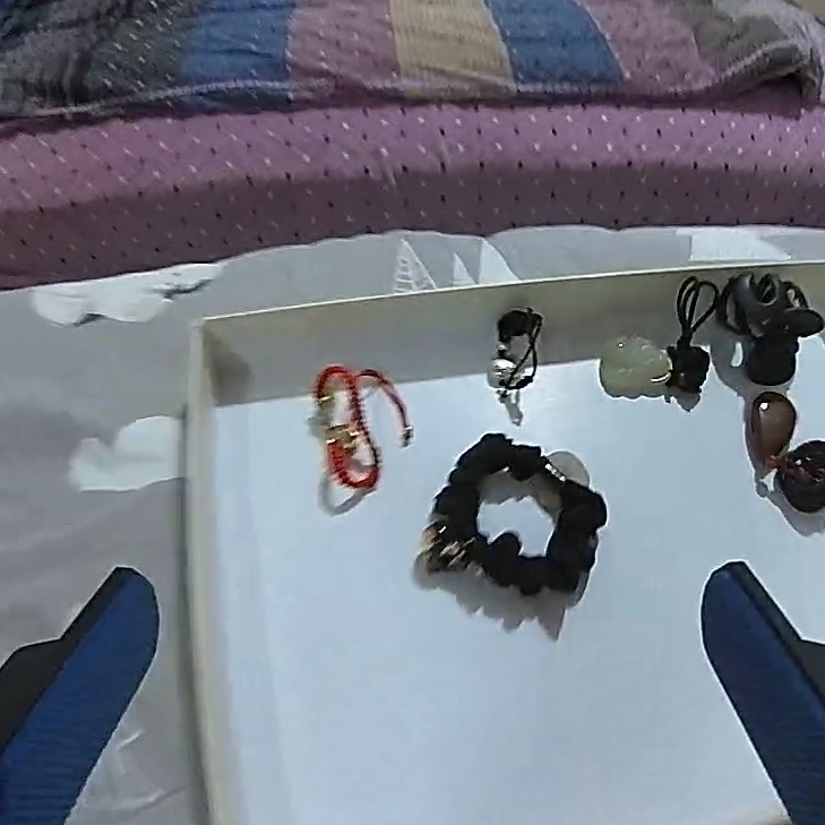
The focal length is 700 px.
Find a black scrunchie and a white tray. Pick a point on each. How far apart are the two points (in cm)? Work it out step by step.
Black scrunchie: pixel (454, 542), depth ≈ 25.2 cm
White tray: pixel (447, 747), depth ≈ 21.9 cm
Difference in the image plane ≈ 6.8 cm
Depth difference = 25.2 − 21.9 = 3.3 cm
Straight-line distance = √(difference in the image plane² + depth difference²) = √(6.8² + 3.3²) = 7.6 cm
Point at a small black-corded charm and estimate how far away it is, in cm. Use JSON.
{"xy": [767, 312], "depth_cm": 30.0}
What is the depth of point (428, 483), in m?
0.282
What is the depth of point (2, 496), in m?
0.267
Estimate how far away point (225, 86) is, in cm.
89.9
